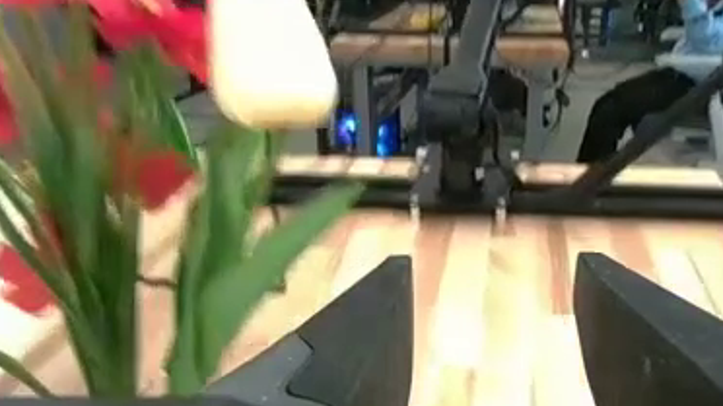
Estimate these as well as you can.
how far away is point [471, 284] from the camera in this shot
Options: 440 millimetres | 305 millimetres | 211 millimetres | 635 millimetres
635 millimetres
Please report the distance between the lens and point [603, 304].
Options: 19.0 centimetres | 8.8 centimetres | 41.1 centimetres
8.8 centimetres
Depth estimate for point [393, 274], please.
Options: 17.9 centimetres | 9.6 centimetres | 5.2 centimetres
9.6 centimetres
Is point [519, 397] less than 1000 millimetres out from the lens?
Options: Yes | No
Yes
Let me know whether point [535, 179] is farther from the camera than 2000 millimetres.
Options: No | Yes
No
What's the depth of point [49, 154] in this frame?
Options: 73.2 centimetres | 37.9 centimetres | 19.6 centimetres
19.6 centimetres
